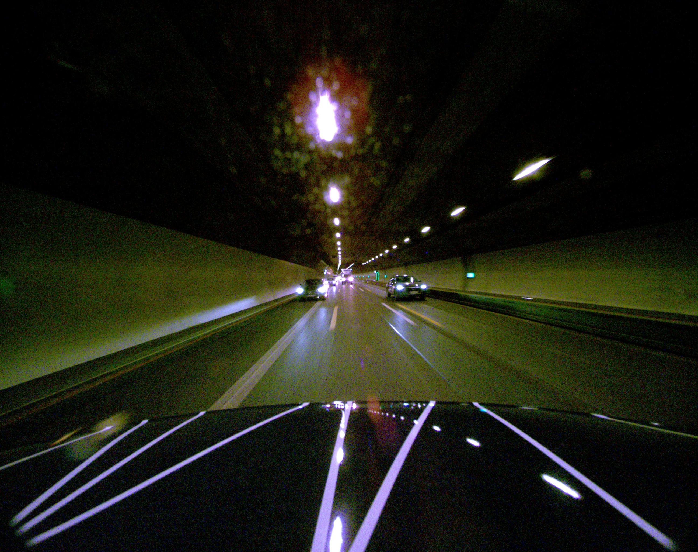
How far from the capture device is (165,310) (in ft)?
22.5

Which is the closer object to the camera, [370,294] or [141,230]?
[141,230]

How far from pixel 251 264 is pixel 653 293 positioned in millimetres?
16765

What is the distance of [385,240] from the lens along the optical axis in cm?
2453

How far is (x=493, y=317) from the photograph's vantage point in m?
8.95

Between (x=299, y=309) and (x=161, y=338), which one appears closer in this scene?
(x=161, y=338)

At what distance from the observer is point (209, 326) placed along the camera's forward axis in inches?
327

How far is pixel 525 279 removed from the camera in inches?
567

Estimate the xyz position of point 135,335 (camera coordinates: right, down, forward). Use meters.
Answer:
(-5.01, 1.31, 5.71)

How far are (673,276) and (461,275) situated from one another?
1425 cm

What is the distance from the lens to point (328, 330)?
7766 mm

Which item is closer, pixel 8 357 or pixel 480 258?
pixel 8 357

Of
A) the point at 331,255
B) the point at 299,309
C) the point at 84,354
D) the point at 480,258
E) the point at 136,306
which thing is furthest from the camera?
the point at 331,255

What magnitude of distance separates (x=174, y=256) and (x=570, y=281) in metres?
16.2

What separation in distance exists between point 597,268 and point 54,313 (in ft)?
54.9

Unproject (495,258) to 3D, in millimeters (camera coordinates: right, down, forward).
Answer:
(10085, -1433, 17032)

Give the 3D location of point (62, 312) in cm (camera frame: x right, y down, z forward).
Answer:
(-517, 61, 441)

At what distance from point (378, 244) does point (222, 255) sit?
2040 cm

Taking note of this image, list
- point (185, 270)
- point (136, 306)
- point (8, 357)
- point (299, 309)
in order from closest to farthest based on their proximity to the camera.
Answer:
point (8, 357) < point (136, 306) < point (185, 270) < point (299, 309)

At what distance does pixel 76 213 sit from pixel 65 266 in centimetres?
100

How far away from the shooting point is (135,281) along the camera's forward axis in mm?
6037

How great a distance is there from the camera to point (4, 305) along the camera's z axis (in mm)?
3686

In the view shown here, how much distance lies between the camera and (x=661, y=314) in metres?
8.06
